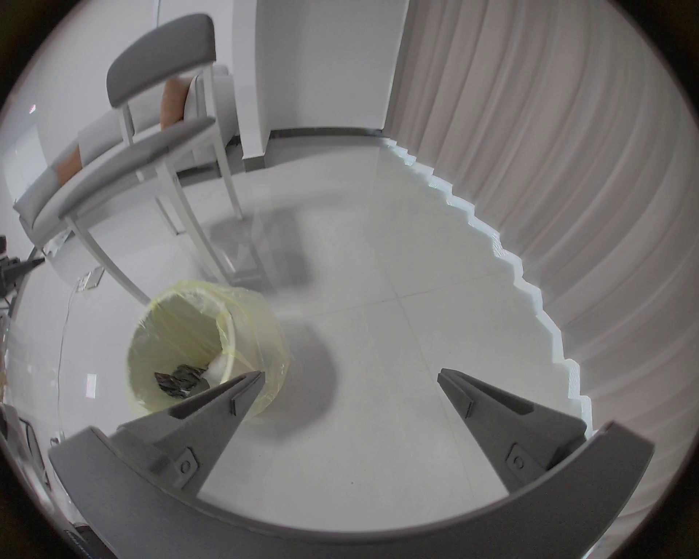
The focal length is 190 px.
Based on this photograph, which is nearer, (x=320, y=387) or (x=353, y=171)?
(x=320, y=387)

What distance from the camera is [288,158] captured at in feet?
3.76

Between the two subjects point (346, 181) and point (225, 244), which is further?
point (346, 181)

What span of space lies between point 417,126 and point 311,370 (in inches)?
64.75

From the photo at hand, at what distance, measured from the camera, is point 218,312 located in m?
0.26

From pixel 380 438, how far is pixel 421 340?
11.16 inches

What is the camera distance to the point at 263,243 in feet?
2.18

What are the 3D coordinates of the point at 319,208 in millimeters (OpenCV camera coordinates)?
(-137, -326, 818)

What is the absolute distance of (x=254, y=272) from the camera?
1.931 ft

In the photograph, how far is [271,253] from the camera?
642 mm

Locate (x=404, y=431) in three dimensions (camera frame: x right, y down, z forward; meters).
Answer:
(0.134, 0.365, 0.370)

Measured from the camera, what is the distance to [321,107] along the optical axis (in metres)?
1.30

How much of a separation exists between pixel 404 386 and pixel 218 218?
974mm

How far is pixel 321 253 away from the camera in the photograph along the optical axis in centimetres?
66.2

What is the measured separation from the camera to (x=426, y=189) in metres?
1.07

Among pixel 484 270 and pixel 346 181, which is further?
pixel 346 181

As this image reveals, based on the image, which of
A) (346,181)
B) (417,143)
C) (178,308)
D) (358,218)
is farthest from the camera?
(417,143)

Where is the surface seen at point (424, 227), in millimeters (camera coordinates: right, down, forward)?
(346, -243, 818)

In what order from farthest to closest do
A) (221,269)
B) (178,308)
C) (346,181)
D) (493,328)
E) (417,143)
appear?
(417,143) → (346,181) → (493,328) → (221,269) → (178,308)

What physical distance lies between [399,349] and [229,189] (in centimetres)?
81.7

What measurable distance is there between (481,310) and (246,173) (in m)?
1.42

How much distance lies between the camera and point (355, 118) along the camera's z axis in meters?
1.46

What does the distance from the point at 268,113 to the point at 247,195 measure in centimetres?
108.0
